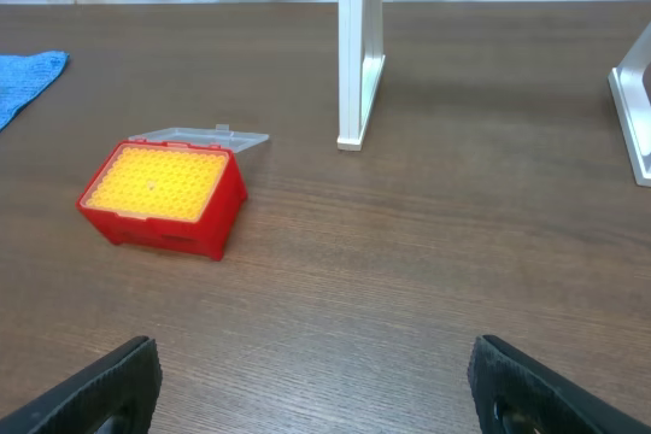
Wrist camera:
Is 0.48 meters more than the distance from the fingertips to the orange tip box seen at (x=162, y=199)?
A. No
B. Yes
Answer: B.
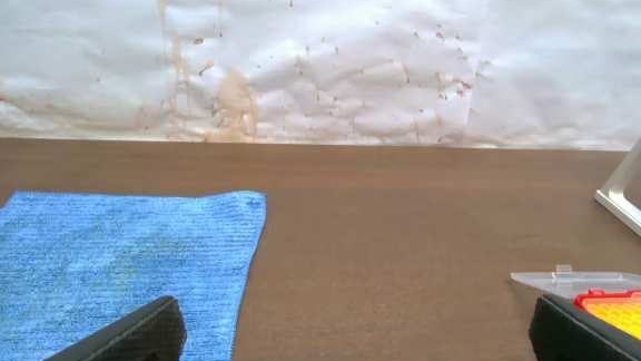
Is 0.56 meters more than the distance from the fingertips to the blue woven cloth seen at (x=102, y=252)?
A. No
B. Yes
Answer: B.
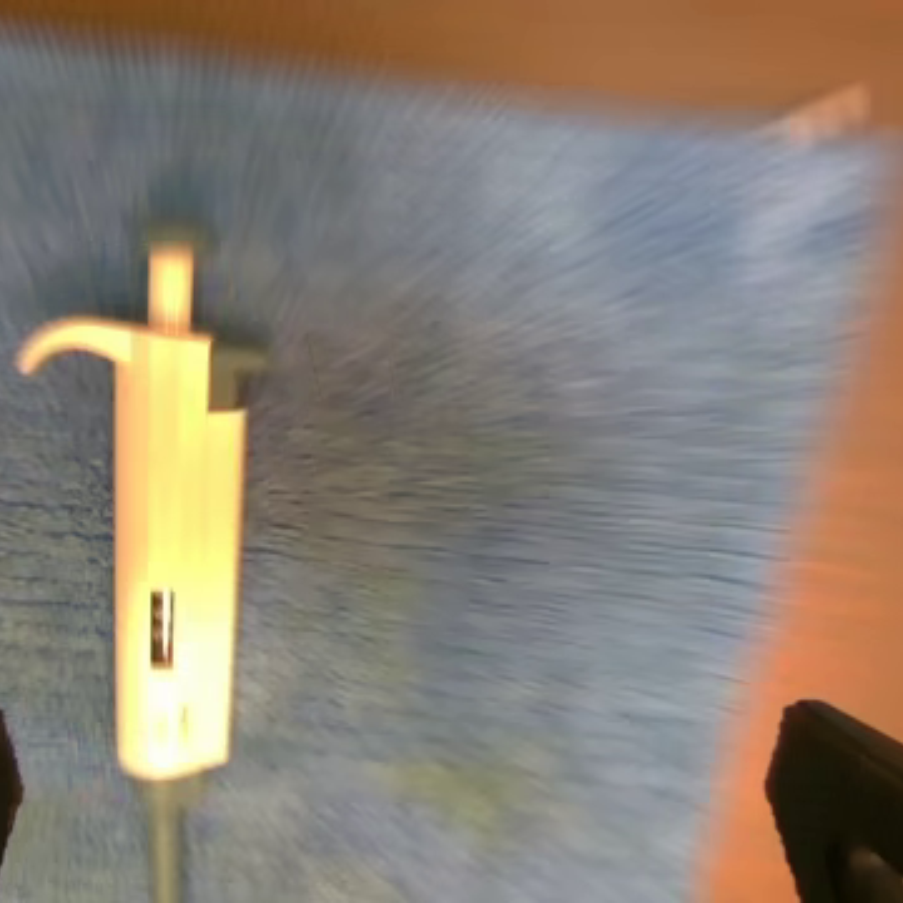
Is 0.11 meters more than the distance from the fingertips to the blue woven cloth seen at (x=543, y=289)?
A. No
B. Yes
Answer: A.
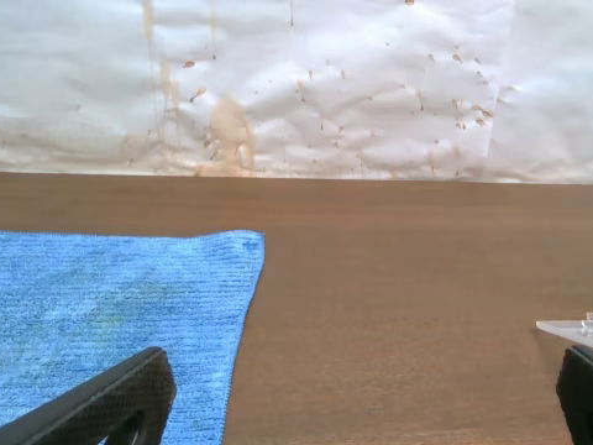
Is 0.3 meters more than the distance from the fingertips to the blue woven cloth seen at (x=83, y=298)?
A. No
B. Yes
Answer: A.
